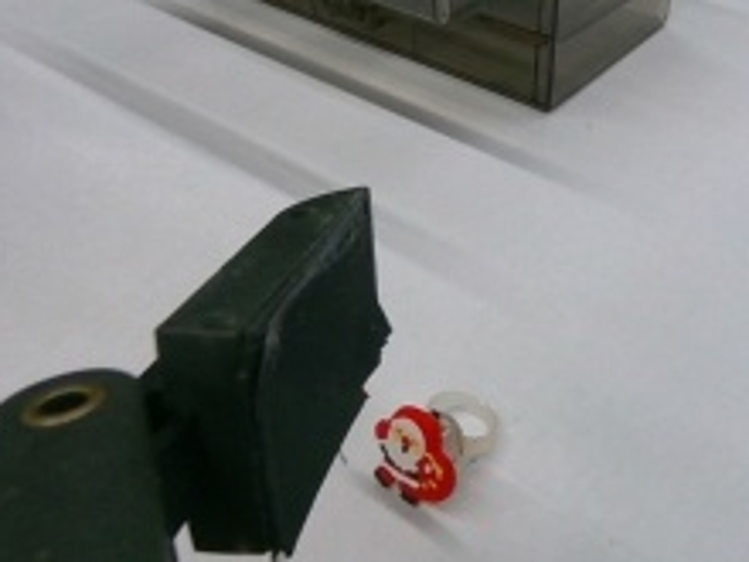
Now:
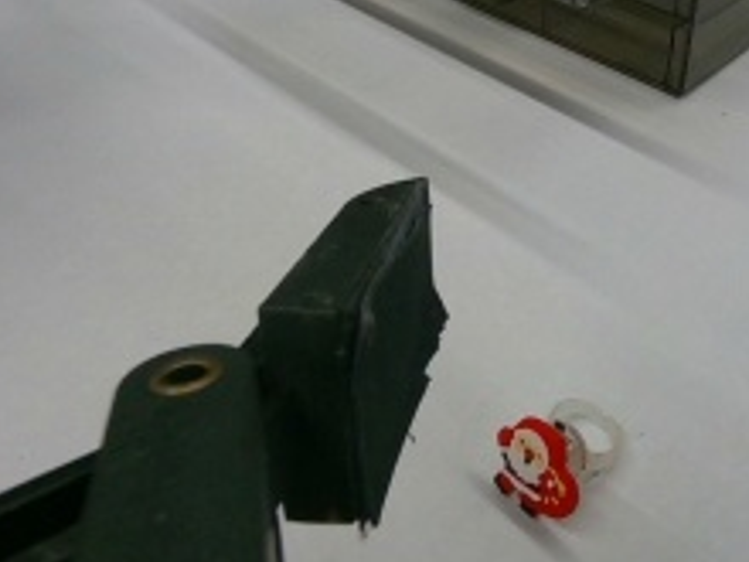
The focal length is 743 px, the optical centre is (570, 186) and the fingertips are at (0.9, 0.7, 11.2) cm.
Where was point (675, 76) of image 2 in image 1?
[542, 92]
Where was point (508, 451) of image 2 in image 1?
[386, 442]
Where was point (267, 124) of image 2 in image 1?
[130, 153]
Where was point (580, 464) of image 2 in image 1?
[457, 450]
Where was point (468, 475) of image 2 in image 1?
[349, 472]
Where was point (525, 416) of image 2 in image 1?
[401, 406]
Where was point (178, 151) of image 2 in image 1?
[33, 183]
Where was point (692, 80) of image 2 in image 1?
[559, 95]
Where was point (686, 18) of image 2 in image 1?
[548, 36]
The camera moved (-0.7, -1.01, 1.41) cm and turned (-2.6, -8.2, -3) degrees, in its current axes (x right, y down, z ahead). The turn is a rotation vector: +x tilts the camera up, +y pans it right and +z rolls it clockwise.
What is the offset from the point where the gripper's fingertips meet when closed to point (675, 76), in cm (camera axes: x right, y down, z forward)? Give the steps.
In image 1: (542, 92)
Lens distortion: small
Without the rotation = (542, 92) rotated by (2.6, 8.2, 3) degrees = (655, 58)
Parallax in x = 655 − 675 = -20 px
Pixels from centre = 655 − 570 = 85 px
Depth = (focal length × move right − pixels from centre × move ahead) ÷ parallax = (743 × (-0.7) − 85 × 1.41) ÷ (-20) = (-520.1 − 119.85) ÷ (-20) = -639.95 ÷ (-20) = 32.0 cm
Right of the camera = (x − centre x) × depth ÷ focal length = (675 − 570) × 32.0 ÷ 743 = 4.5 cm
Down from the camera = (y − centre y) × depth ÷ focal length = (76 − 186) × 32.0 ÷ 743 = -4.7 cm
From the fingertips = (right, down, depth) − fingertips = (4.5, -4.7, 32.0) − (0.9, 0.7, 11.2) = (3.6, -5.4, 20.8) cm
Would the fingertips close on that exact spot? no
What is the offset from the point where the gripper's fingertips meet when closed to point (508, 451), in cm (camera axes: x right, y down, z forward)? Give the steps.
In image 1: (386, 442)
Lens distortion: small
Without the rotation = (386, 442) rotated by (2.6, 8.2, 3) degrees = (486, 392)
Parallax in y = 392 − 451 = -59 px
Pixels from centre = 392 − 186 = 206 px
Depth = (focal length × move down − pixels from centre × move ahead) ÷ parallax = (743 × (-1.01) − 206 × 1.41) ÷ (-59) = (-750.43 − 290.46) ÷ (-59) = -1040.89 ÷ (-59) = 17.6 cm
Right of the camera = (x − centre x) × depth ÷ focal length = (508 − 570) × 17.6 ÷ 743 = -1.5 cm
Down from the camera = (y − centre y) × depth ÷ focal length = (451 − 186) × 17.6 ÷ 743 = 6.3 cm
From the fingertips = (right, down, depth) − fingertips = (-1.5, 6.3, 17.6) − (0.9, 0.7, 11.2) = (-2.4, 5.6, 6.4) cm
Would the fingertips close on that exact spot? no
